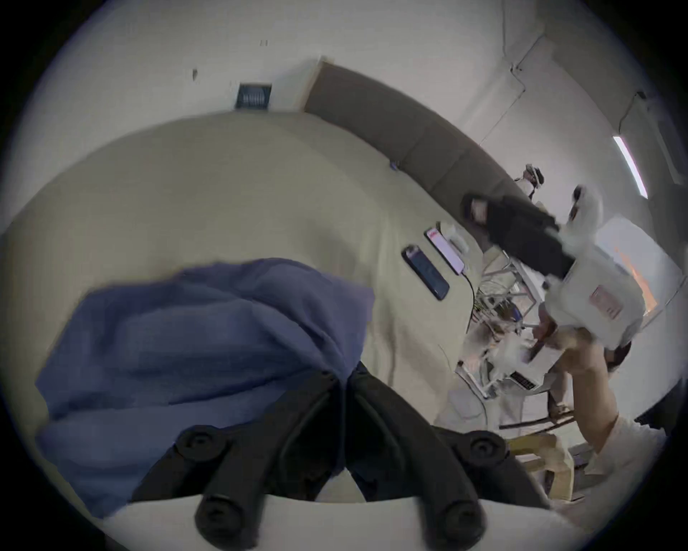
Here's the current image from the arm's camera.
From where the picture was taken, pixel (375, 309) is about 31.7 centimetres away.
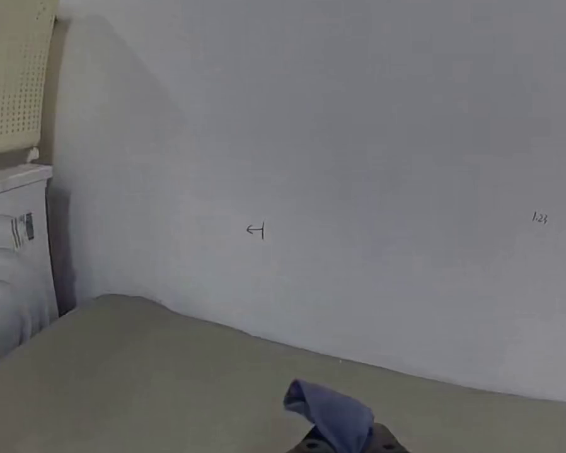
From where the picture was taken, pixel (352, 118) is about 74.0 centimetres away.
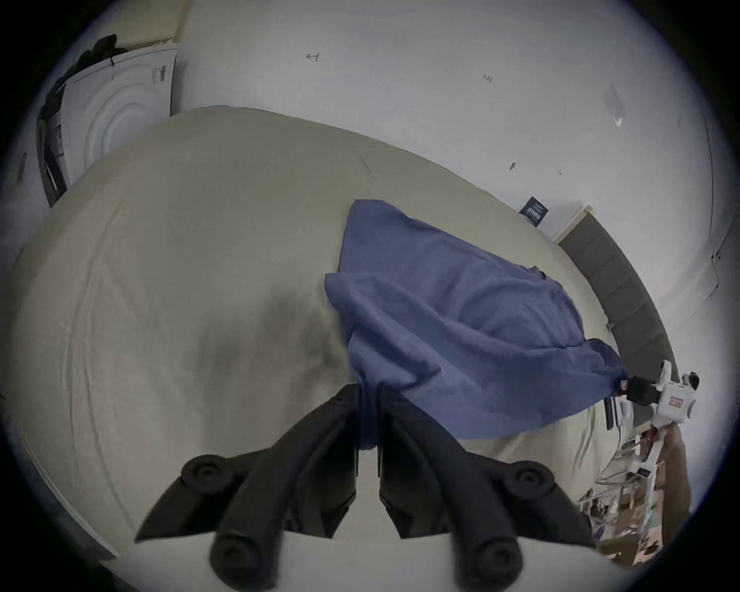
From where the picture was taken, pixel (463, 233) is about 42.7 centimetres away.
